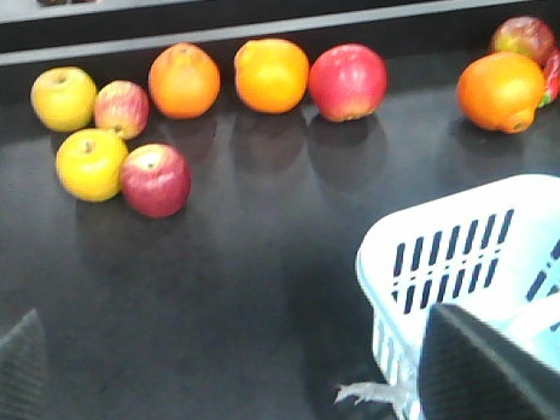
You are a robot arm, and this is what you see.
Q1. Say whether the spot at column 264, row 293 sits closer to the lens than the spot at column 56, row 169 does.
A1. yep

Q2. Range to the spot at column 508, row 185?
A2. 19.1 inches

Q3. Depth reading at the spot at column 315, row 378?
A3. 21.3 inches

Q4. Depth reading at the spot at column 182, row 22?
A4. 33.9 inches

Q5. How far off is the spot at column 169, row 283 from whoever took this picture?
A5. 23.8 inches

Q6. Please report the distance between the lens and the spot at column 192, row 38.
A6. 30.7 inches

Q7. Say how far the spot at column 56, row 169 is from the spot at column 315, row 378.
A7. 15.9 inches

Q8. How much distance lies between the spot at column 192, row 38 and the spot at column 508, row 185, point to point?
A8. 18.3 inches

